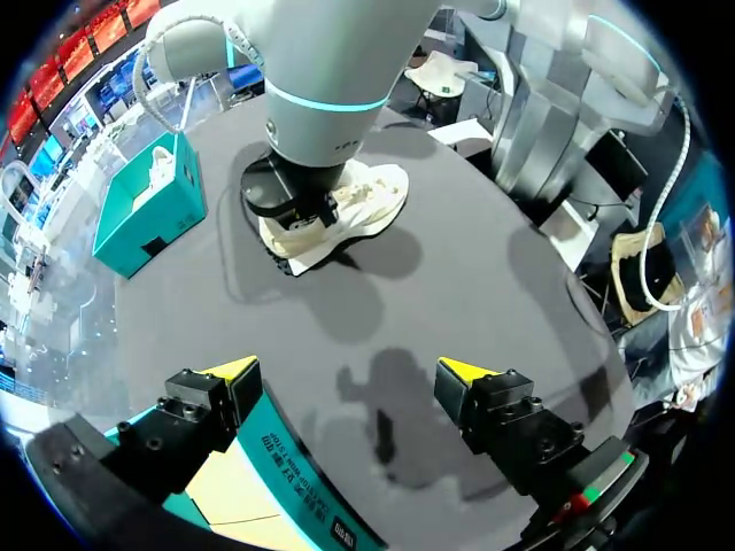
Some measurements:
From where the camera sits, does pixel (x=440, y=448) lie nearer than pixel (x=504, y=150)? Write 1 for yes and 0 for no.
1
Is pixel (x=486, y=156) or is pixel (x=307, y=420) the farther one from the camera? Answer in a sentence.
Pixel (x=486, y=156), it's more distant.
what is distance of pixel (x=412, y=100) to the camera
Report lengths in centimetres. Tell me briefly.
199.5 centimetres.
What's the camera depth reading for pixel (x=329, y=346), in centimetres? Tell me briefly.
Looks like 35.4 centimetres.
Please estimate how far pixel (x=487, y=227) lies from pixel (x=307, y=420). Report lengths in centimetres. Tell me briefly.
About 46.9 centimetres.
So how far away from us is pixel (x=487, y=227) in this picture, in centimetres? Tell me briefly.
Roughly 43.0 centimetres.
